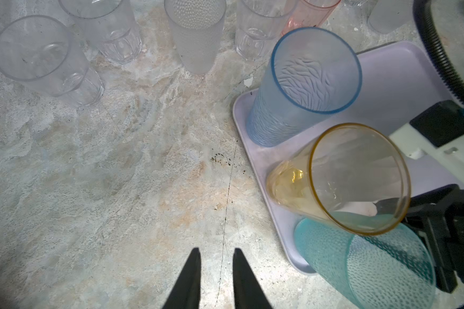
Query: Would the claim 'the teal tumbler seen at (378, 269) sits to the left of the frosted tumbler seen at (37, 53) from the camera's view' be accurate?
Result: no
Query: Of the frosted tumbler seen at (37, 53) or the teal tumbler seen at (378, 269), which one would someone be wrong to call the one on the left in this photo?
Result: the teal tumbler
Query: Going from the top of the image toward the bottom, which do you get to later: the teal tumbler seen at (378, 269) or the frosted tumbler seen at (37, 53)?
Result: the teal tumbler
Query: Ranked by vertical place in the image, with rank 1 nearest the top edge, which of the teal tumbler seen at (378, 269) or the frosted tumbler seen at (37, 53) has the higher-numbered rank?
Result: the teal tumbler
